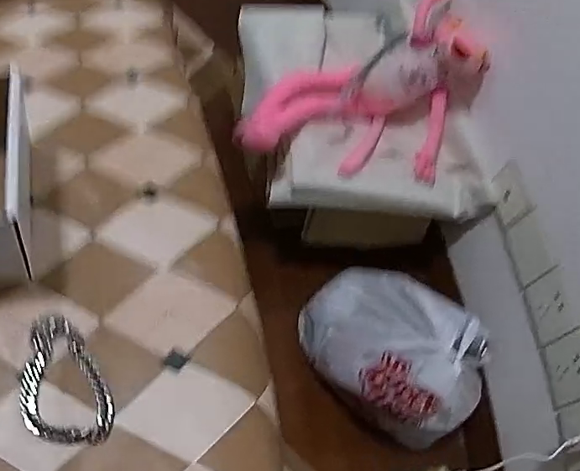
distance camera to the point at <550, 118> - 25.2 inches.
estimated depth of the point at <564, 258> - 25.0 inches.
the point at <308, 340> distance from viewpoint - 29.8 inches.
